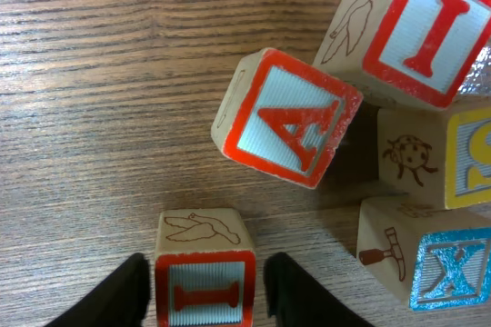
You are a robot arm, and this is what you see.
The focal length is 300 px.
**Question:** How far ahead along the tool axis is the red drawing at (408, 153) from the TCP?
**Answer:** The red drawing at (408, 153): 18 mm.

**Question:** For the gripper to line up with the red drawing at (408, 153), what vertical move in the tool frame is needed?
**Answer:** I'd say 33 mm up.

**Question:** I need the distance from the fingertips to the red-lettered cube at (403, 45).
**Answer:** Distance is 83 mm.

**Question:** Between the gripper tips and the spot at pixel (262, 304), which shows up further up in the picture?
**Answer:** In the picture, the gripper tips appear further up.

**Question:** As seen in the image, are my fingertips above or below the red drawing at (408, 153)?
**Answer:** The fingertips appear below the red drawing at (408, 153) in the image.

